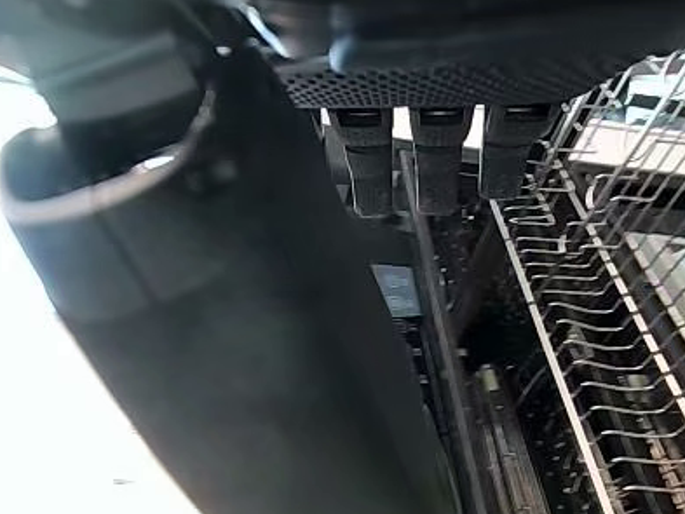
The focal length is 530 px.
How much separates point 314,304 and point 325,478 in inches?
0.90

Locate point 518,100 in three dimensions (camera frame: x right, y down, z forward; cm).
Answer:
(3.0, -2.7, 8.6)

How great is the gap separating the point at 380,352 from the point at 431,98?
4.7cm

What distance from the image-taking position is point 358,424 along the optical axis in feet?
0.214

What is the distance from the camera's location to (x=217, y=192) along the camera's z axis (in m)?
0.052

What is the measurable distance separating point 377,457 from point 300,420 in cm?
1.3

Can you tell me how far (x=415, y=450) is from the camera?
73 mm

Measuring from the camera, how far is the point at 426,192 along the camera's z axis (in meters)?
0.172

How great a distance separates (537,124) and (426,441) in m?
0.082

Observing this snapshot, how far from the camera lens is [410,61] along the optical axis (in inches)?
2.32

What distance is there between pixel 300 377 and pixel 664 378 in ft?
1.508

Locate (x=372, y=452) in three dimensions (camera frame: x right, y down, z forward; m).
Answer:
(0.004, 0.025, 0.067)

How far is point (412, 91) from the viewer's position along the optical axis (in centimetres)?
8.7

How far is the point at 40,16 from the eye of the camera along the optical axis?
0.050 metres

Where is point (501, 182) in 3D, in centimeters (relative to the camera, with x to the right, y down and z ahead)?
(4.8, -2.2, 15.4)

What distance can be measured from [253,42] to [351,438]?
47mm

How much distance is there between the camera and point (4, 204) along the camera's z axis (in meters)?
0.051

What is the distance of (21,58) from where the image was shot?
0.053 m
